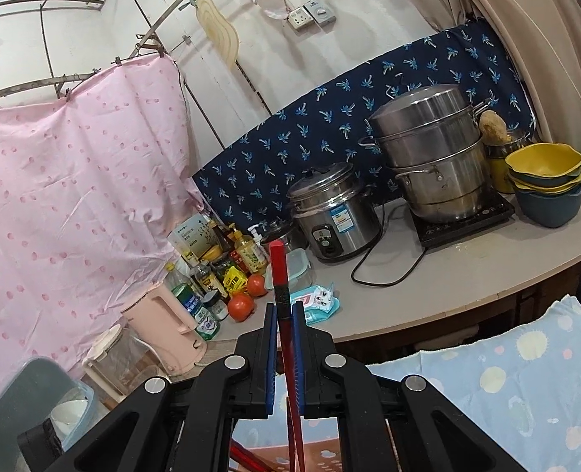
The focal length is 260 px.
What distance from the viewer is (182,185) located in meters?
1.053

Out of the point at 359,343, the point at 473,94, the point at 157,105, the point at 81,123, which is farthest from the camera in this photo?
the point at 157,105

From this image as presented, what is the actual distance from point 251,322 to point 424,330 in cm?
48.2

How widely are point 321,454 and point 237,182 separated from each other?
3.425 feet

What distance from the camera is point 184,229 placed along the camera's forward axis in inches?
41.39

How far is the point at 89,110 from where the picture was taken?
2.329 ft

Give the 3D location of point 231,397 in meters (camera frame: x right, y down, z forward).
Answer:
(-0.017, 0.047, 0.063)

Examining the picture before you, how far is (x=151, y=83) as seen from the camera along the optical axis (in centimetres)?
89.1

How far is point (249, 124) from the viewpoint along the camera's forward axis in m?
1.059

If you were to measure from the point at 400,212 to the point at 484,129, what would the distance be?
1.430 feet

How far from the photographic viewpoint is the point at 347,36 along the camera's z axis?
77.5cm

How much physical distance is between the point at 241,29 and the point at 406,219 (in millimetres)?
1040

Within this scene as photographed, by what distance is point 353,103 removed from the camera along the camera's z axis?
803 millimetres

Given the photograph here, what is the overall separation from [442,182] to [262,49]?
0.893 m

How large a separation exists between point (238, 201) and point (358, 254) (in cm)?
62.9

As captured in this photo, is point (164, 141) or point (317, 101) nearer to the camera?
point (317, 101)

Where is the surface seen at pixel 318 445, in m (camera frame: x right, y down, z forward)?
(0.031, 0.217, 0.204)

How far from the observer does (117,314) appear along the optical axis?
654 mm

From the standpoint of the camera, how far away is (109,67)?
0.765 meters

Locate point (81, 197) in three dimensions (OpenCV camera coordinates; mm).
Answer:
(-692, -137, 648)

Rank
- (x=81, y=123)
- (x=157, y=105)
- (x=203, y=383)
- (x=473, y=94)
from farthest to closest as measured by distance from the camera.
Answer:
(x=157, y=105) → (x=81, y=123) → (x=473, y=94) → (x=203, y=383)

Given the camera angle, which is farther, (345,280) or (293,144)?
(293,144)

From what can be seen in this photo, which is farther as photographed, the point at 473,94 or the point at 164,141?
the point at 164,141
